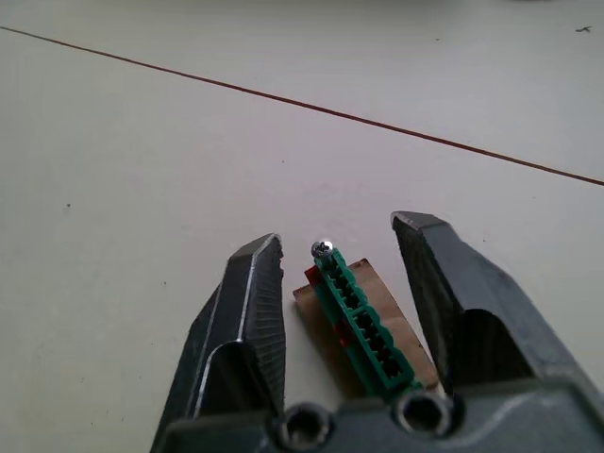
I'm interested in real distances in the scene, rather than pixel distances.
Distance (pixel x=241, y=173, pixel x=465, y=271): 10.4 cm
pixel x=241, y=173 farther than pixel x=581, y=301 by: 4.1 cm
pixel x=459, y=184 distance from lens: 13.8 cm
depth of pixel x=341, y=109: 16.9 cm
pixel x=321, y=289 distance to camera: 11.1 cm
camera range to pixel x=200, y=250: 12.9 cm
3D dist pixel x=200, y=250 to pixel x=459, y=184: 9.8 cm
